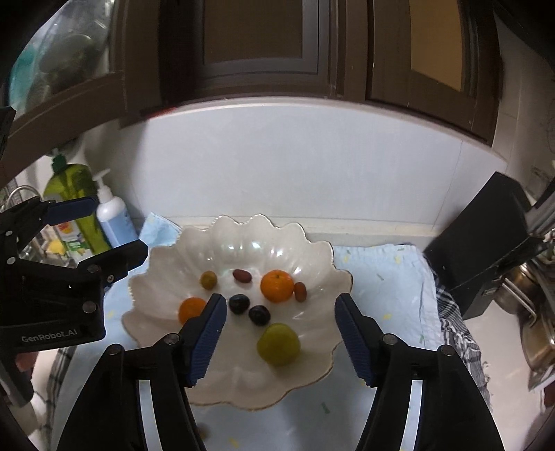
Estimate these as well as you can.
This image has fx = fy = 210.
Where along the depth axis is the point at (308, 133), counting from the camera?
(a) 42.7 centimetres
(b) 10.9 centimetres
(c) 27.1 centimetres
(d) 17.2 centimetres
c
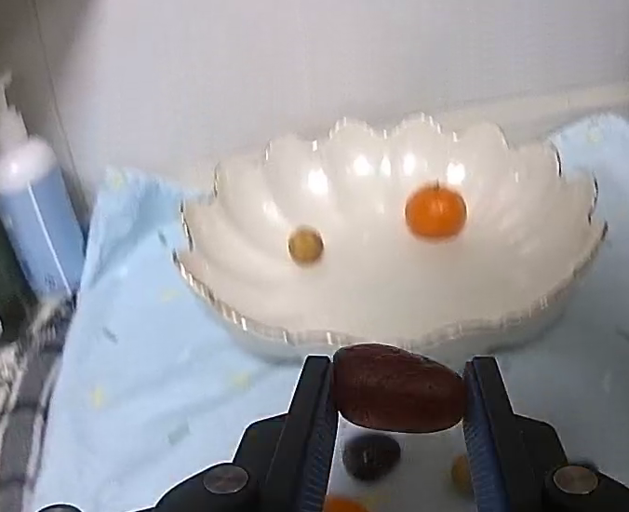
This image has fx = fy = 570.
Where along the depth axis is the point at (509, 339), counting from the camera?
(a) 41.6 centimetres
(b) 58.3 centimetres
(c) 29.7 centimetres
c
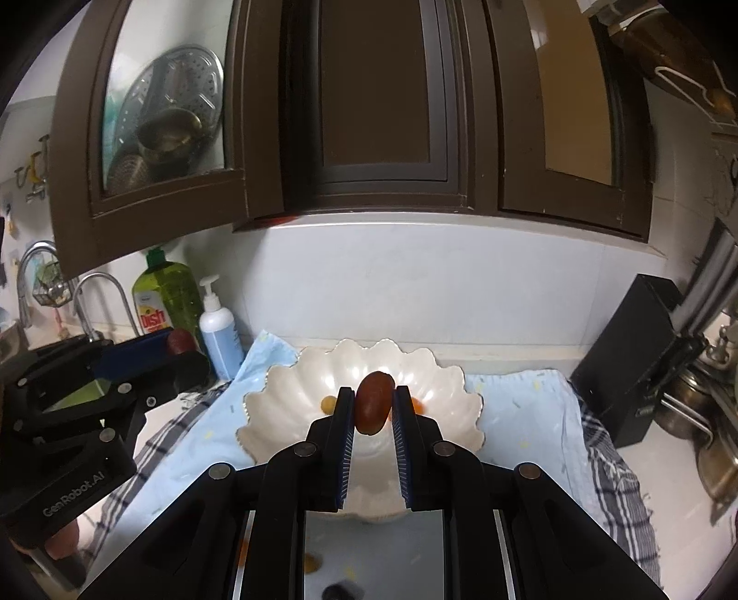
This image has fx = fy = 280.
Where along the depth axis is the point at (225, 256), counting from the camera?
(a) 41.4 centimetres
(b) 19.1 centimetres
a
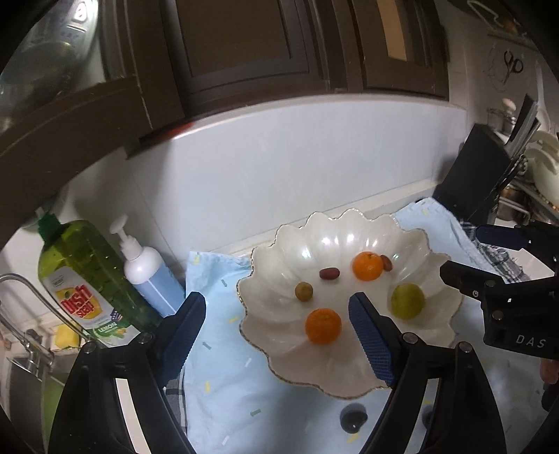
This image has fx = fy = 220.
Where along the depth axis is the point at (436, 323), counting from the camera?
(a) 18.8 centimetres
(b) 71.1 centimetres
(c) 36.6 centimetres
a
